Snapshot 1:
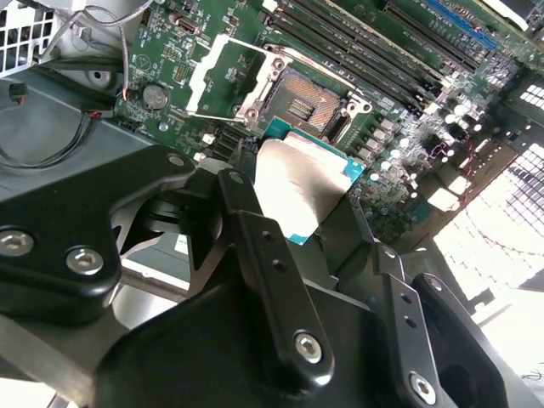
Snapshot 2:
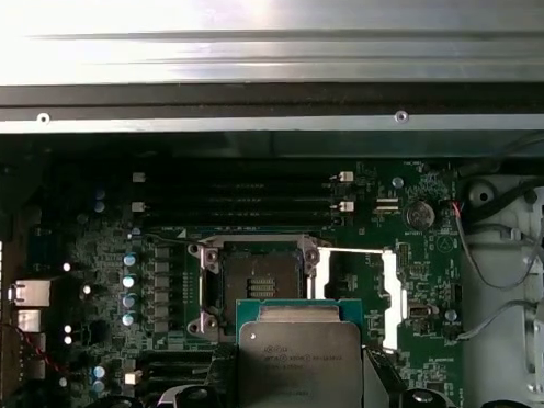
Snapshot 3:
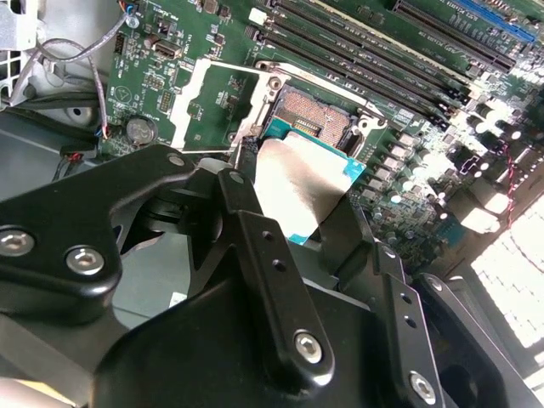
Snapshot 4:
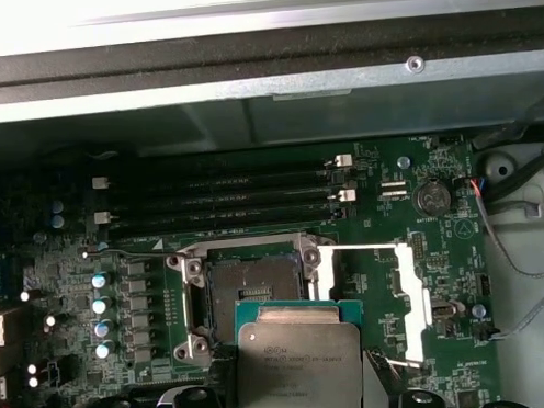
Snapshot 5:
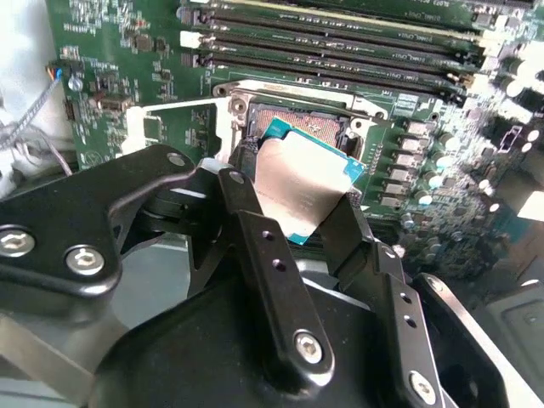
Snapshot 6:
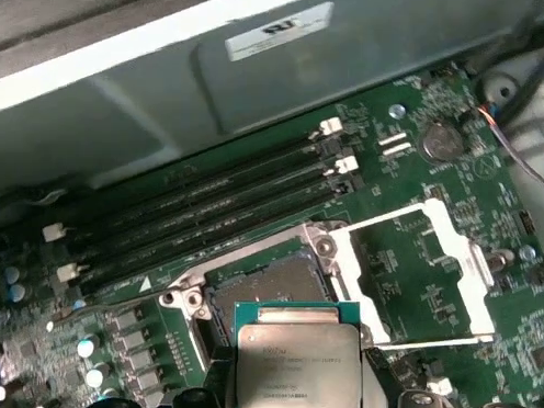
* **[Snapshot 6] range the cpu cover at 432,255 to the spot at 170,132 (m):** 0.15
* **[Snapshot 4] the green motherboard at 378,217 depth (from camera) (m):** 0.27
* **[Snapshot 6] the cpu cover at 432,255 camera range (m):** 0.23
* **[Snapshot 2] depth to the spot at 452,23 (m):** 0.34
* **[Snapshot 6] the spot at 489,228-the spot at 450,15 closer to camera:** spot at 450,15
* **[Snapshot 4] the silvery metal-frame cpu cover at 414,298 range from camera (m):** 0.22
